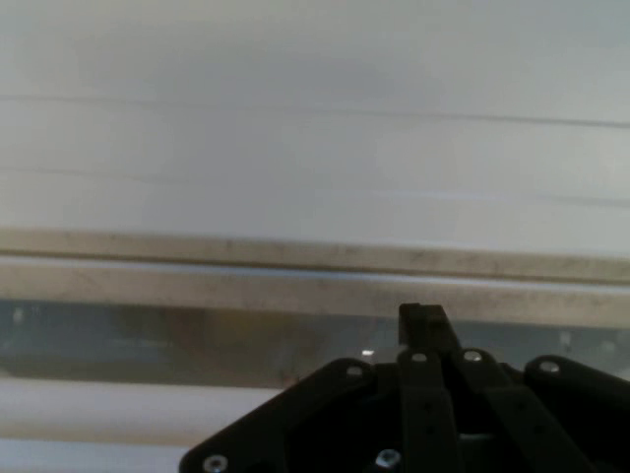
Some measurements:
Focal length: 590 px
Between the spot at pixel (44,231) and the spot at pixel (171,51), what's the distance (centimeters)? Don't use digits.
Eight centimetres.
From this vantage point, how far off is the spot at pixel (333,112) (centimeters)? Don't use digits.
Twenty-one centimetres.
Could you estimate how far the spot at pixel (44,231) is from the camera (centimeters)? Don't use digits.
Nineteen centimetres.
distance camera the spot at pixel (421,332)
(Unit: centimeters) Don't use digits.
Sixteen centimetres.
